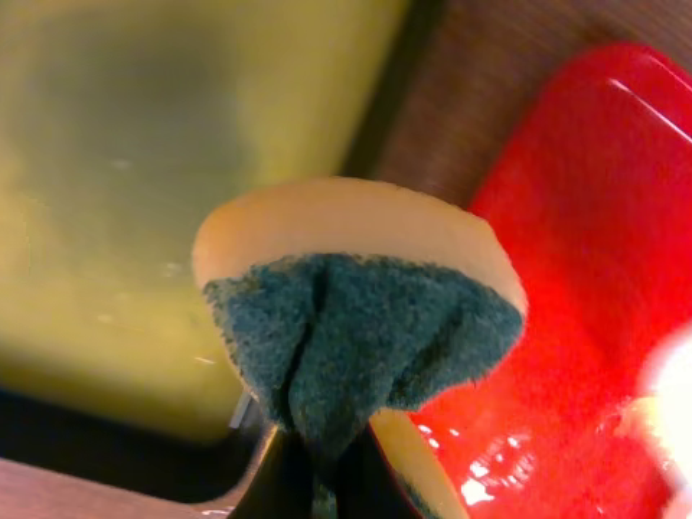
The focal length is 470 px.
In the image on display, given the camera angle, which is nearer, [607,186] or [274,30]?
[274,30]

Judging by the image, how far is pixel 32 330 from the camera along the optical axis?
211mm

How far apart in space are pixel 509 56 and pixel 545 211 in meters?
0.081

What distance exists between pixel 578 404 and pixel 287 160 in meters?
0.219

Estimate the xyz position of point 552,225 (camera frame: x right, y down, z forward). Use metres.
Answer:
(0.110, -0.018, 0.253)

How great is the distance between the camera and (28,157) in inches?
7.76

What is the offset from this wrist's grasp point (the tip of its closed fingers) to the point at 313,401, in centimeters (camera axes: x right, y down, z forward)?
(-0.1, -1.2, -2.3)

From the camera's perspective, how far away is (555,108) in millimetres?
242

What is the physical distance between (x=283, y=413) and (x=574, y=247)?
22.9 cm

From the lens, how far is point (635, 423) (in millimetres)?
288

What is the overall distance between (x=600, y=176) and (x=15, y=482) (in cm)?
34.1

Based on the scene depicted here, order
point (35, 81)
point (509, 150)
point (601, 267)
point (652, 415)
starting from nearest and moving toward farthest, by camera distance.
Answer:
1. point (35, 81)
2. point (509, 150)
3. point (601, 267)
4. point (652, 415)

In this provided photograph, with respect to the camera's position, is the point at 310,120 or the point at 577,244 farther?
the point at 577,244

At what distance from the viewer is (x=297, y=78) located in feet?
0.699

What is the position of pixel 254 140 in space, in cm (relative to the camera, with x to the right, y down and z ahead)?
(-4.2, -5.5, 21.5)

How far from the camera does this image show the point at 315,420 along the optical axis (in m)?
0.073

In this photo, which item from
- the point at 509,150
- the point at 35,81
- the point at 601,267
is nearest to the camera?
the point at 35,81

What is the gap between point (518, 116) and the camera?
239mm

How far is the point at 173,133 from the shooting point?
0.207 metres

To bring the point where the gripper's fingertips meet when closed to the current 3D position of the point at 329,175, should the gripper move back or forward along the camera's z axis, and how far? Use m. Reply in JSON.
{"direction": "forward", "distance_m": 0.129}

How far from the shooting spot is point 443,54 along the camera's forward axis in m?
0.227

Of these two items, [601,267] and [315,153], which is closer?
[315,153]

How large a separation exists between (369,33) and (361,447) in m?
0.195

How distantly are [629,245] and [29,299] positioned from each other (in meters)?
0.309

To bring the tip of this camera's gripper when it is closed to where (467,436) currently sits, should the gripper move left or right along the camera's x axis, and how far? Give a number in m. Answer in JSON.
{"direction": "right", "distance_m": 0.073}

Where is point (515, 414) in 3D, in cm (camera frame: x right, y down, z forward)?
(9.7, 8.9, 27.1)

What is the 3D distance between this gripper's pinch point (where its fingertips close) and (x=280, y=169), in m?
0.149
